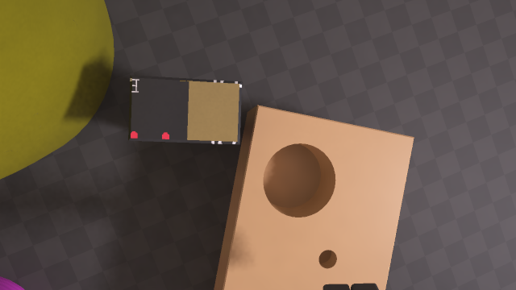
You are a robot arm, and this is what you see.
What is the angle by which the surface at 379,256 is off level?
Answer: About 0 degrees.
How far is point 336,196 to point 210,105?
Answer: About 6.6 cm.
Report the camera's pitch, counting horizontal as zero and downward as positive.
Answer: About 82 degrees.
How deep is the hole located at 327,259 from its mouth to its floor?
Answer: About 0.6 cm.
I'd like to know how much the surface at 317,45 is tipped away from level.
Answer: About 0 degrees.
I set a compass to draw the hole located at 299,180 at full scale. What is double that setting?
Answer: About 2.9 cm.
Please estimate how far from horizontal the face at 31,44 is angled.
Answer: About 87 degrees.
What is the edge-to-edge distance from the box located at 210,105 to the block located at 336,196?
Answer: About 0.6 cm.
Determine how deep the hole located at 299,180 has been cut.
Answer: About 1.8 cm.
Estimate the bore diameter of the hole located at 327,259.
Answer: About 0.7 cm.
